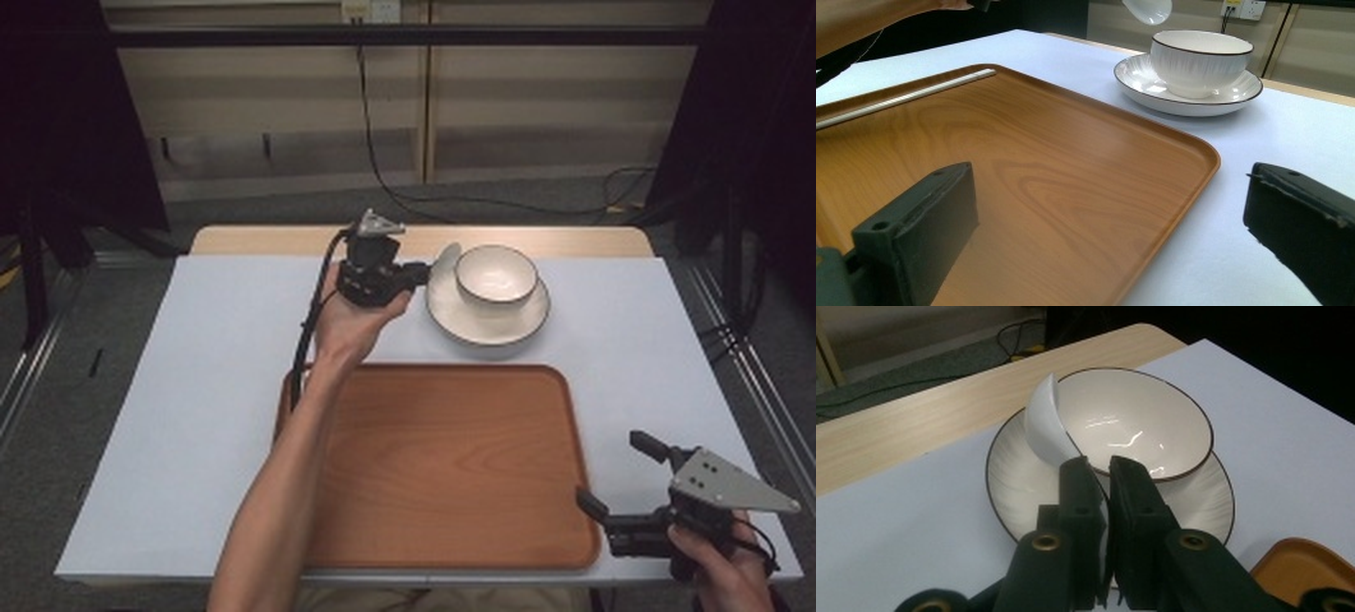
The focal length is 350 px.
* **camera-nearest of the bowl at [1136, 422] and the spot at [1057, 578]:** the spot at [1057, 578]
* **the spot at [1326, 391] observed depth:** 675 millimetres
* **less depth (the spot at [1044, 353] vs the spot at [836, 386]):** the spot at [1044, 353]
